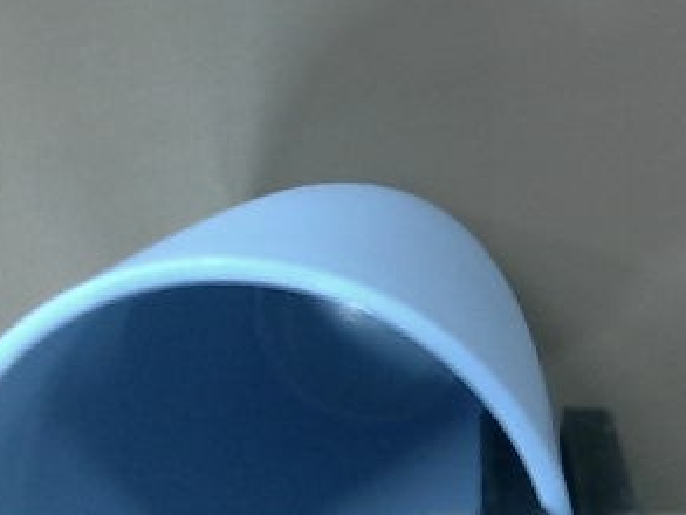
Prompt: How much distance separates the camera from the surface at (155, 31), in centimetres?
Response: That's 22.7 centimetres.

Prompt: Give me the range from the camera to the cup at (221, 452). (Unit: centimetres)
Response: The cup at (221, 452) sits about 21.0 centimetres away.

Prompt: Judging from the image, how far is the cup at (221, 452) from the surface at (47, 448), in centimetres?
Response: Looks like 5.1 centimetres.

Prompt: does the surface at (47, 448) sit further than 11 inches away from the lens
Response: No

